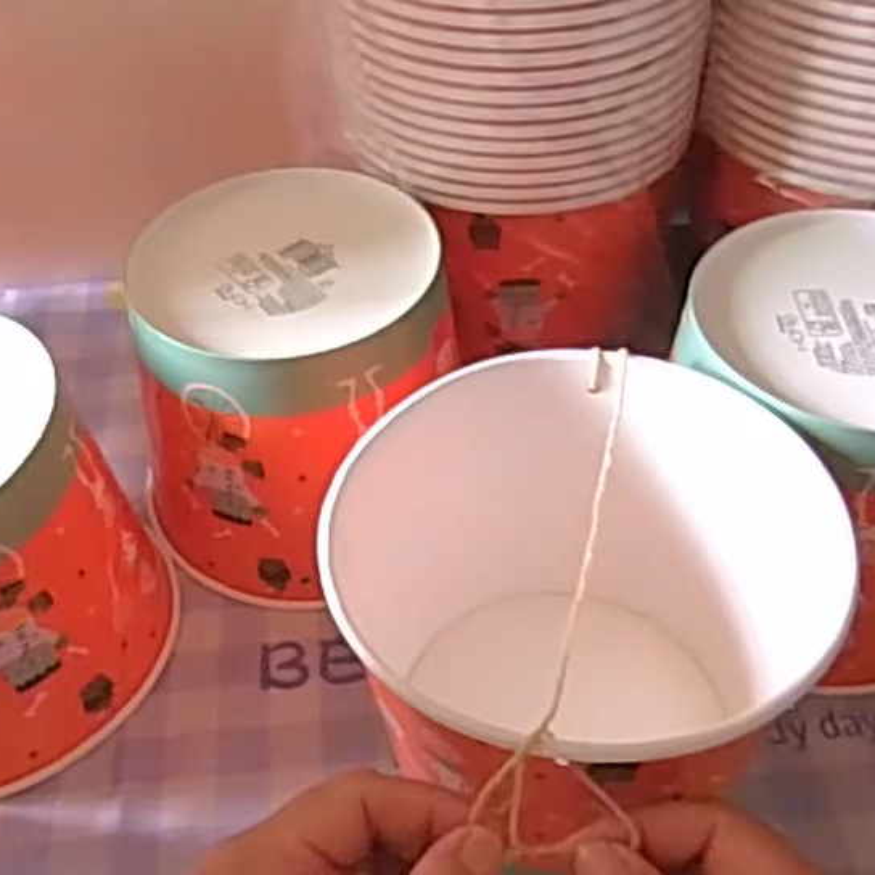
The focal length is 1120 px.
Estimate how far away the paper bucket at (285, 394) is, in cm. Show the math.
Edges: (288, 166), (288, 608)
True span ≈ 19.7 cm
Span in pixels = 608 - 166 = 442 px
Depth = focal length · true span / span in pixels = 1120 · 19.7 / 442 = 49.9 cm
